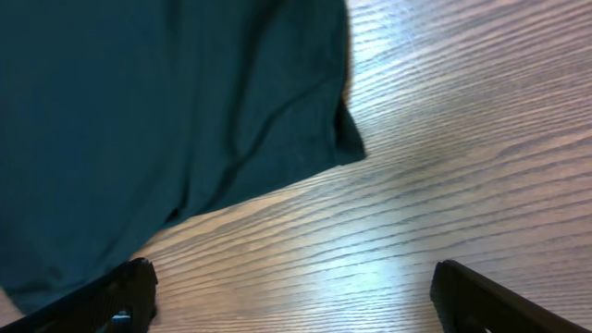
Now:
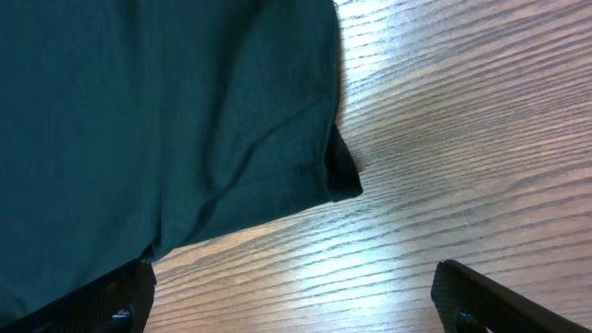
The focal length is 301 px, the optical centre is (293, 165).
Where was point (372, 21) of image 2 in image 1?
[375, 10]
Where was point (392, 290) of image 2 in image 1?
[393, 255]
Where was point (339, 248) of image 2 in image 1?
[344, 214]
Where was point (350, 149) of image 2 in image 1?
[355, 121]
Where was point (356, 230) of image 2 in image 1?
[361, 197]
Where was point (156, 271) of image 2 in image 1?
[179, 239]
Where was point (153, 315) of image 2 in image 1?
[172, 284]
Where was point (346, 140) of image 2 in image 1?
[352, 113]
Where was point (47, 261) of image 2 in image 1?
[81, 230]
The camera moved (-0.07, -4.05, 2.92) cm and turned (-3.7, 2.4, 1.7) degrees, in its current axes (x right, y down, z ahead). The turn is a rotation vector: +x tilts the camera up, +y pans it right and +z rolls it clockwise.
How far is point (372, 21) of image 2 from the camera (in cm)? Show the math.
Match in image 1: (375, 10)
Lens distortion: small
Without the rotation = (375, 10) rotated by (3.7, -2.4, -1.7) degrees = (359, -16)
Disparity in y = -16 - 21 = -37 px
Pixels from centre = -16 - 165 = -181 px
Depth = (focal length * move down - pixels from centre * move ahead) / disparity = (301 * (-4.05) - (-181) * 2.92) / (-37) = (-1219.05 - (-528.52)) / (-37) = -690.53 / (-37) = 18.7 cm
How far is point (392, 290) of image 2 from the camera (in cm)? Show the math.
Match in image 1: (393, 255)
Lens distortion: small
Without the rotation = (393, 255) rotated by (3.7, -2.4, -1.7) degrees = (380, 230)
Disparity in y = 230 - 290 = -60 px
Pixels from centre = 230 - 165 = 65 px
Depth = (focal length * move down - pixels from centre * move ahead) / disparity = (301 * (-4.05) - 65 * 2.92) / (-60) = (-1219.05 - 189.8) / (-60) = -1408.85 / (-60) = 23.5 cm
